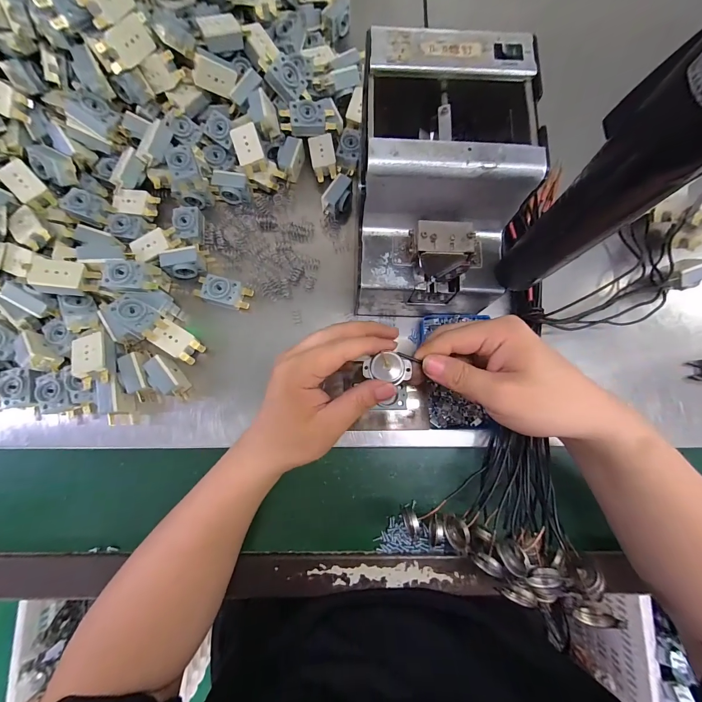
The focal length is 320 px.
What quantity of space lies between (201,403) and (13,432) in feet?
0.593

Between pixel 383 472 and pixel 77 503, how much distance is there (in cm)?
46.9

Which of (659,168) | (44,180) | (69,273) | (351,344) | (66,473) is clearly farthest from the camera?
(66,473)

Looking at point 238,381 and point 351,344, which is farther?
point 238,381

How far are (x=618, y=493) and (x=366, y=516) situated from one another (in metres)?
0.211

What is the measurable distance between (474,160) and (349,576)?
367mm

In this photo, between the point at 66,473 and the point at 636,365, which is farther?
the point at 66,473

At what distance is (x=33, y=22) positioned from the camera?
0.944ft

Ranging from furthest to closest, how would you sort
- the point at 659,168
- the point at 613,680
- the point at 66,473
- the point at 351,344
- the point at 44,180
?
the point at 613,680 > the point at 66,473 > the point at 44,180 > the point at 351,344 > the point at 659,168

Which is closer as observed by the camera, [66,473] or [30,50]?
[30,50]

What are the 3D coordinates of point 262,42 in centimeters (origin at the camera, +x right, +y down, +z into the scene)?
(-9.3, -32.5, 33.5)

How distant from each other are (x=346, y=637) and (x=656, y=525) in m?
0.255

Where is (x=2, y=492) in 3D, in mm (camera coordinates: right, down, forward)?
(-459, 186, 419)

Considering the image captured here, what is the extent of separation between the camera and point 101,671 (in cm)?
22.4

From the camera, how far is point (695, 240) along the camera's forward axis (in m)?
0.331

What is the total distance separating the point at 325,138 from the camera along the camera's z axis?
0.352m

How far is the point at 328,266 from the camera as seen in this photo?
348 millimetres

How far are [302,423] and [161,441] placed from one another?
17.0 cm

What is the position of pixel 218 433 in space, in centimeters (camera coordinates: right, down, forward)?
(-12.9, 8.0, 30.9)

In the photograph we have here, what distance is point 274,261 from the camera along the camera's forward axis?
345mm

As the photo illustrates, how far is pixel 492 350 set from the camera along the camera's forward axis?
0.729 ft

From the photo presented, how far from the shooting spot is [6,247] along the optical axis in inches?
11.81

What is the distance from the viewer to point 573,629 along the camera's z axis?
92.7 cm
